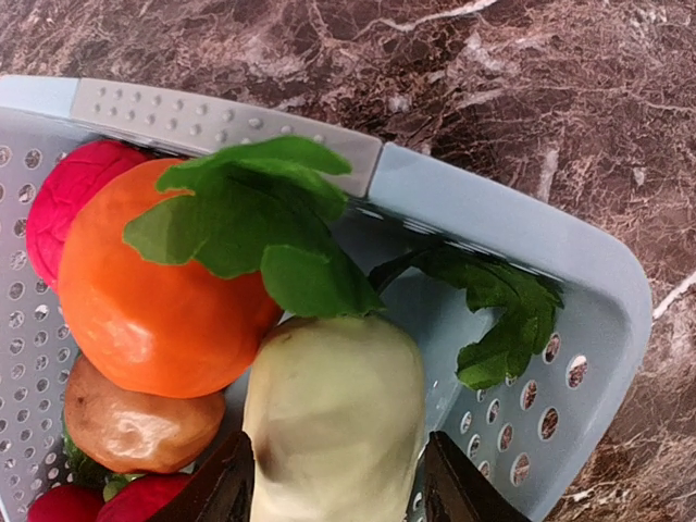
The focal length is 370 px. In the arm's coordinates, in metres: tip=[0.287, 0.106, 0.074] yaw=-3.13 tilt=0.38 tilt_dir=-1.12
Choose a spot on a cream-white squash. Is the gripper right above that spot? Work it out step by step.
Cream-white squash: pixel (334, 410)
Going straight down, the gripper lands at: (339, 450)
Offset right in the image ≈ -0.001 m
Offset up in the image ≈ 0.013 m
Image right, in the arm's axes = (cos(yaw), sin(yaw)) = (cos(-3.13), sin(-3.13)) = (-1.000, -0.012)
Image up, in the arm's axes = (-sin(yaw), cos(yaw)) = (0.012, -1.000)
Move = offset right × image right + offset up × image up = -0.001 × (-1.000, -0.012) + 0.013 × (0.012, -1.000) = (0.001, -0.013) m
Target = tip + move = (0.287, 0.106) + (0.001, -0.013) = (0.288, 0.093) m
Distance to move = √(0.001² + (-0.013)²) = 0.013 m
Lined up (within 0.02 m)? 0.013 < 0.02, so yes
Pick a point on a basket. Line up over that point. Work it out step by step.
Basket: pixel (530, 432)
Going straight down, the gripper lands at: (339, 450)
Offset right in the image ≈ 0.051 m
Offset up in the image ≈ 0.007 m
Image right, in the arm's axes = (cos(yaw), sin(yaw)) = (cos(-3.13), sin(-3.13)) = (-1.000, -0.012)
Image up, in the arm's axes = (-sin(yaw), cos(yaw)) = (0.012, -1.000)
Move = offset right × image right + offset up × image up = 0.051 × (-1.000, -0.012) + 0.007 × (0.012, -1.000) = (-0.051, -0.008) m
Target = tip + move = (0.287, 0.106) + (-0.051, -0.008) = (0.236, 0.098) m
Distance to move = √((-0.051)² + (-0.008)²) = 0.052 m
Lined up already (within 0.02 m)? 0.052 ≥ 0.02, so no
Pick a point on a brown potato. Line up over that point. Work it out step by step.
Brown potato: pixel (134, 432)
Going straight down, the gripper lands at: (339, 450)
Offset right in the image ≈ -0.082 m
Offset up in the image ≈ -0.015 m (as if seen from straight overhead; perspective puts the point's pixel above the landing spot)
Image right, in the arm's axes = (cos(yaw), sin(yaw)) = (cos(-3.13), sin(-3.13)) = (-1.000, -0.012)
Image up, in the arm's axes = (-sin(yaw), cos(yaw)) = (0.012, -1.000)
Move = offset right × image right + offset up × image up = -0.082 × (-1.000, -0.012) + (-0.015) × (0.012, -1.000) = (0.082, 0.016) m
Target = tip + move = (0.287, 0.106) + (0.082, 0.016) = (0.369, 0.122) m
Distance to move = √(0.082² + 0.016²) = 0.084 m
Lined up already (within 0.02 m)? 0.084 ≥ 0.02, so no
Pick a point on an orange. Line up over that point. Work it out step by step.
Orange: pixel (175, 332)
Going straight down, the gripper lands at: (339, 450)
Offset right in the image ≈ -0.037 m
Offset up in the image ≈ 0.036 m
Image right, in the arm's axes = (cos(yaw), sin(yaw)) = (cos(-3.13), sin(-3.13)) = (-1.000, -0.012)
Image up, in the arm's axes = (-sin(yaw), cos(yaw)) = (0.012, -1.000)
Move = offset right × image right + offset up × image up = -0.037 × (-1.000, -0.012) + 0.036 × (0.012, -1.000) = (0.037, -0.036) m
Target = tip + move = (0.287, 0.106) + (0.037, -0.036) = (0.324, 0.070) m
Distance to move = √(0.037² + (-0.036)²) = 0.052 m
Lined up already (within 0.02 m)? 0.052 ≥ 0.02, so no
